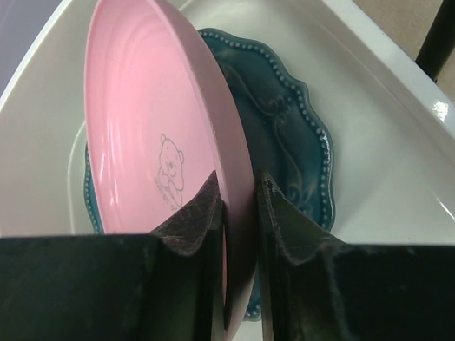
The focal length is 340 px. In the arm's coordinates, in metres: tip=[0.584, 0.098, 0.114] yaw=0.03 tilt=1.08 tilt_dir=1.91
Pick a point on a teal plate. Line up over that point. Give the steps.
Teal plate: pixel (286, 136)
Going straight down, the gripper lands at: (299, 179)
Error right in the image ≈ -0.007 m
Error up in the image ≈ 0.026 m
Image right, in the arm's axes = (cos(yaw), sin(yaw)) = (cos(0.03), sin(0.03)) = (1.000, 0.030)
Image up, in the arm's axes = (-sin(yaw), cos(yaw)) = (-0.030, 1.000)
Move = error right · image right + error up · image up = -0.007 · (1.000, 0.030) + 0.026 · (-0.030, 1.000) = (-0.008, 0.026) m
Goal = tip + move = (0.584, 0.098) + (-0.008, 0.026) = (0.576, 0.124) m
Length of the move = √((-0.008)² + 0.026²) = 0.027 m
Already lined up (within 0.02 m)? 0.027 ≥ 0.02, so no
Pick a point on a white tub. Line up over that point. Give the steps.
White tub: pixel (419, 178)
Going straight down, the gripper lands at: (299, 179)
Error right in the image ≈ 0.065 m
Error up in the image ≈ 0.000 m
Image right, in the arm's axes = (cos(yaw), sin(yaw)) = (cos(0.03), sin(0.03)) = (1.000, 0.030)
Image up, in the arm's axes = (-sin(yaw), cos(yaw)) = (-0.030, 1.000)
Move = error right · image right + error up · image up = 0.065 · (1.000, 0.030) + 0.000 · (-0.030, 1.000) = (0.065, 0.002) m
Goal = tip + move = (0.584, 0.098) + (0.065, 0.002) = (0.649, 0.100) m
Length of the move = √(0.065² + 0.002²) = 0.065 m
Already lined up (within 0.02 m)? 0.065 ≥ 0.02, so no
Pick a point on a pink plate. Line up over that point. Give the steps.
Pink plate: pixel (163, 123)
Going straight down, the gripper lands at: (299, 179)
Error right in the image ≈ -0.072 m
Error up in the image ≈ 0.034 m
Image right, in the arm's axes = (cos(yaw), sin(yaw)) = (cos(0.03), sin(0.03)) = (1.000, 0.030)
Image up, in the arm's axes = (-sin(yaw), cos(yaw)) = (-0.030, 1.000)
Move = error right · image right + error up · image up = -0.072 · (1.000, 0.030) + 0.034 · (-0.030, 1.000) = (-0.073, 0.032) m
Goal = tip + move = (0.584, 0.098) + (-0.073, 0.032) = (0.511, 0.130) m
Length of the move = √((-0.073)² + 0.032²) = 0.080 m
Already lined up (within 0.02 m)? 0.080 ≥ 0.02, so no
